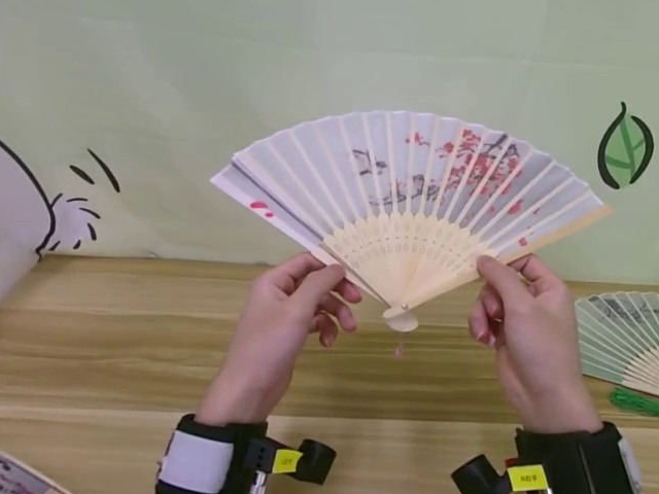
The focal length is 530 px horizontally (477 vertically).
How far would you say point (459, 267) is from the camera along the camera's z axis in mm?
404

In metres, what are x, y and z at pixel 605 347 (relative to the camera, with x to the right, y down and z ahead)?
(0.323, 0.133, 0.602)

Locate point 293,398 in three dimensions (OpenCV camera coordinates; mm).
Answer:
(-34, 168, 568)

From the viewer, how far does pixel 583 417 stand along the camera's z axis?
0.332m

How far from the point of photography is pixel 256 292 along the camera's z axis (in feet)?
1.347

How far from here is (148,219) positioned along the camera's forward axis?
72.3 cm

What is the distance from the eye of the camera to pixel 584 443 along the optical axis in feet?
1.074

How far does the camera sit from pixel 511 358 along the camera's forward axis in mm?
362

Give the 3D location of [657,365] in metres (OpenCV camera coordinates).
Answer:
(0.373, 0.152, 0.577)

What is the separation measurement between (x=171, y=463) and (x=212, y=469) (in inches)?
1.10

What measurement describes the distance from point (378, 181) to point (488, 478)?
24.9cm

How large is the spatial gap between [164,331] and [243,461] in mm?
330

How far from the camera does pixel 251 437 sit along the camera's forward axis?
0.377 m

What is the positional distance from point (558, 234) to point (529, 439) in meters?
0.169

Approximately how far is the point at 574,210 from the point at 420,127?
0.499 feet

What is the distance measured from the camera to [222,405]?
368 millimetres

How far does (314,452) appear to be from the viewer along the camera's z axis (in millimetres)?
397
